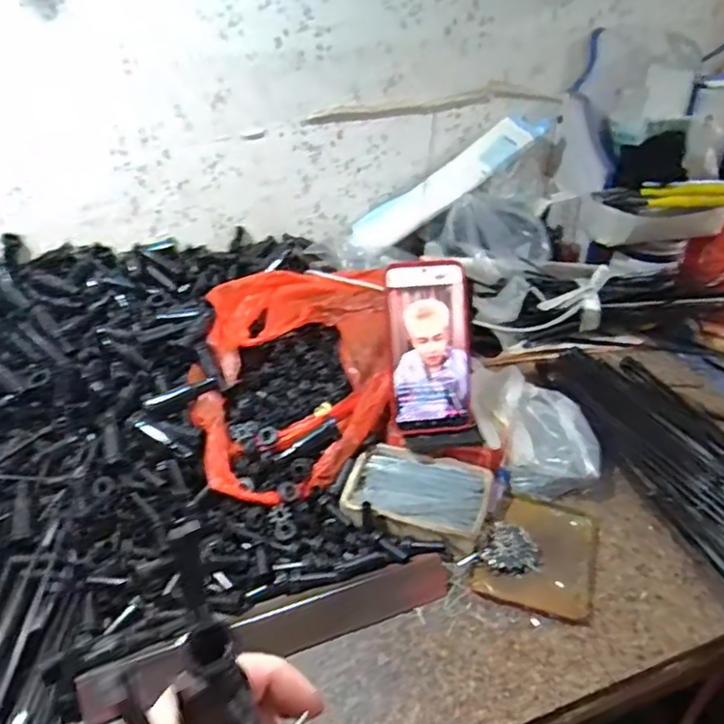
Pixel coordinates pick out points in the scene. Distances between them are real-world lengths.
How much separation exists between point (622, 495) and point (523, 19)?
0.668m

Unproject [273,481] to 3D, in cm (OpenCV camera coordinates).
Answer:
(-8.2, 11.5, 58.9)

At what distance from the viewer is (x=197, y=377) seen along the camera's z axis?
2.108 feet

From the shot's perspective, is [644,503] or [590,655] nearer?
[590,655]

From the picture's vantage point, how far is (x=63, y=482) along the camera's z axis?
567mm

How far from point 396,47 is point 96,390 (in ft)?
1.874

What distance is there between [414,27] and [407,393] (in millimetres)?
507

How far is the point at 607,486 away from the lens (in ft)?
2.055

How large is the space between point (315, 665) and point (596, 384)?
1.428 feet

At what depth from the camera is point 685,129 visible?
0.924 metres

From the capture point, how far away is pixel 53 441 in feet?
2.024

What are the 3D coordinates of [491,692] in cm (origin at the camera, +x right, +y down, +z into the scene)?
(10.0, 25.2, 46.1)

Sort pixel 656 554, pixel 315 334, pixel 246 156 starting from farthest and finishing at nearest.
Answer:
pixel 246 156, pixel 315 334, pixel 656 554

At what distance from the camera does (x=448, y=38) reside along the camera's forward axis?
0.845m

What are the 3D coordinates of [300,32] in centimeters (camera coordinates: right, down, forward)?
(-7.2, -39.8, 76.2)

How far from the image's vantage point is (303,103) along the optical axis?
814 millimetres

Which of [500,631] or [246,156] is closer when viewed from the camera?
[500,631]

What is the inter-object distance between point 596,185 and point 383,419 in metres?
0.544

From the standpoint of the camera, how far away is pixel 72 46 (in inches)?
26.96

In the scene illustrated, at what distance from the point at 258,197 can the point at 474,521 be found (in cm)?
54.7

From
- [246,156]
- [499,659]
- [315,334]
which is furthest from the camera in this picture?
[246,156]

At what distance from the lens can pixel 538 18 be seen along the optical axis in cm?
87.6

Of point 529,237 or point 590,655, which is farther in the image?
point 529,237
